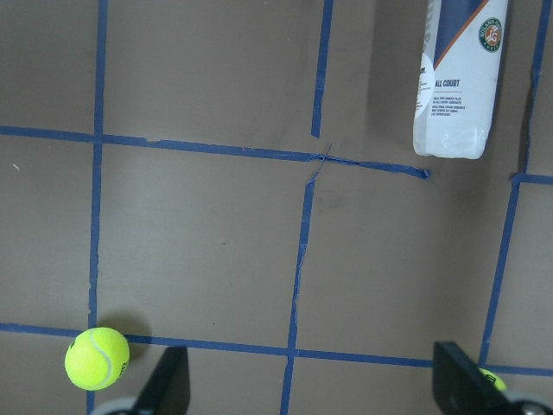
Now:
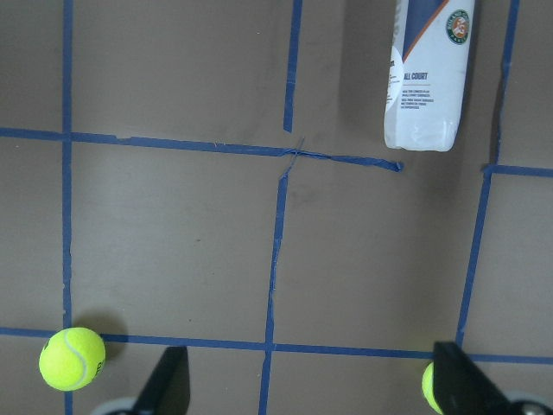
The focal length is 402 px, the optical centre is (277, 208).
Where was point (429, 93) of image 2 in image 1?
[460, 100]
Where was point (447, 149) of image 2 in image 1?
[477, 156]
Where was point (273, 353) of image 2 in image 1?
[295, 359]
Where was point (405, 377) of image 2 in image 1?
[428, 387]
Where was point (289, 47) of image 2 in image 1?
[318, 53]
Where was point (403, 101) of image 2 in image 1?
[434, 108]
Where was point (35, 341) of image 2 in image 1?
[62, 340]
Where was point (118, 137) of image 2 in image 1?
[148, 140]
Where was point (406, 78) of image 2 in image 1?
[437, 85]
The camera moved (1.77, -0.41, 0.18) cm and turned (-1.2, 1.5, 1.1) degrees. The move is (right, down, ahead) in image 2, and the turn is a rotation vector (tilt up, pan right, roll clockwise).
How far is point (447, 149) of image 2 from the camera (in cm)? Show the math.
Same point in image 1: (477, 156)
Lens distortion: small
With the camera's turn undone = (477, 156) rotated by (1.2, -1.5, -1.1) degrees = (464, 144)
Shift in x = 464 - 447 = 17 px
Pixels from centre = 464 - 277 = 187 px
Depth = (focal length * move right - pixels from centre * move ahead) / shift = (402 * 1.77 - 187 * 0.18) / 17 = (711.54 - 33.66) / 17 = 677.88 / 17 = 39.9 cm
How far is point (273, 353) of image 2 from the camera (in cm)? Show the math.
Same point in image 1: (295, 359)
Lens distortion: small
With the camera's turn undone = (295, 359) rotated by (1.2, -1.5, -1.1) degrees = (287, 349)
Shift in x = 287 - 273 = 14 px
Pixels from centre = 287 - 277 = 10 px
Depth = (focal length * move right - pixels from centre * move ahead) / shift = (402 * 1.77 - 10 * 0.18) / 14 = (711.54 - 1.8) / 14 = 709.74 / 14 = 50.7 cm
